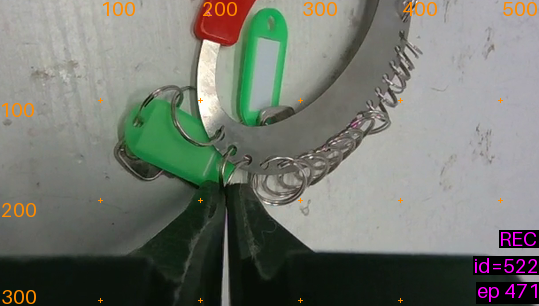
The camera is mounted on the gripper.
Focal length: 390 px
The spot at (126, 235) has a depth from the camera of 136 millimetres.
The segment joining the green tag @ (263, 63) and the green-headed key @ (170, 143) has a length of 50 millimetres.
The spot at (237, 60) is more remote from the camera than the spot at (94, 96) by 30 millimetres.
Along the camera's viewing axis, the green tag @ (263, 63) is 155 millimetres out.
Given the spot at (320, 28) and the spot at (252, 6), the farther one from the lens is the spot at (320, 28).
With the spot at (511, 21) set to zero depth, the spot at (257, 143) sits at -128 millimetres.
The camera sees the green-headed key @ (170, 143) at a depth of 136 millimetres.
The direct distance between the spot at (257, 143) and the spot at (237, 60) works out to 35 millimetres.
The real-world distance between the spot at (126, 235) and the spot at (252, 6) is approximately 102 millimetres.
